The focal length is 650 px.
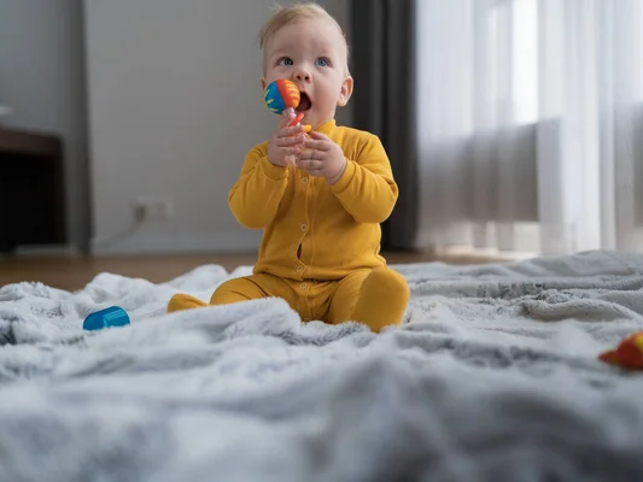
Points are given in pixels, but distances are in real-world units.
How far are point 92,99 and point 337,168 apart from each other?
271cm

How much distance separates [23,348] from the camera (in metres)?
0.65

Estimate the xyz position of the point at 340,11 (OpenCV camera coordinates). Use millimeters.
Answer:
(98, -1168, 3298)

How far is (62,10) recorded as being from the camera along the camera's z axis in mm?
3387

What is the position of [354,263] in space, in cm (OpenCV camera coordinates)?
(5, 3, 99)

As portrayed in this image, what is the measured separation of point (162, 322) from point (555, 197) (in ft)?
5.52

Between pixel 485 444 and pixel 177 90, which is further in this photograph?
pixel 177 90

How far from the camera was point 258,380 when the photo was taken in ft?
1.83

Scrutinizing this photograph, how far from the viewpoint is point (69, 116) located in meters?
3.44

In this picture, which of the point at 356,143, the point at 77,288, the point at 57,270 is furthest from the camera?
the point at 57,270

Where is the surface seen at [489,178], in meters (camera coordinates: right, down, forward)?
(0.63, -0.23, 2.41)

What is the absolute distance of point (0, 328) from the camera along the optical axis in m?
0.78

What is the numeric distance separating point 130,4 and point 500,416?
3269 mm

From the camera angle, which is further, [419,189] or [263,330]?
[419,189]

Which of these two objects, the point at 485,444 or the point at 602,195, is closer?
the point at 485,444

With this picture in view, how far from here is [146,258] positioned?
2.82m

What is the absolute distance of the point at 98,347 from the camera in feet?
2.15

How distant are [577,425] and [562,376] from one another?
90mm

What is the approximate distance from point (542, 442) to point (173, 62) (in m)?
3.17

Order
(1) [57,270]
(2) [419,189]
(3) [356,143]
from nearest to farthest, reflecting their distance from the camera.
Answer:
(3) [356,143] < (1) [57,270] < (2) [419,189]

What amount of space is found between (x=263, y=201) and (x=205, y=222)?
243 cm

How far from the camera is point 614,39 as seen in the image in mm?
1782

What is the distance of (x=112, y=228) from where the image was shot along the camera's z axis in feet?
10.9
